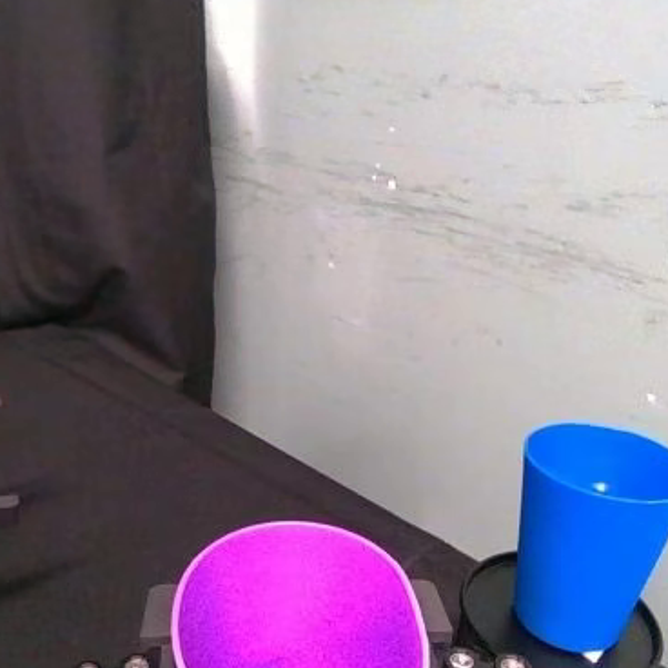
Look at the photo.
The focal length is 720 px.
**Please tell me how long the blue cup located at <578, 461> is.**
9.6 centimetres.

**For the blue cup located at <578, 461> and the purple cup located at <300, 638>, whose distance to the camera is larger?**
The blue cup.

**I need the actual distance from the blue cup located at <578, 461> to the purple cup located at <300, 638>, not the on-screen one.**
20.2 centimetres.

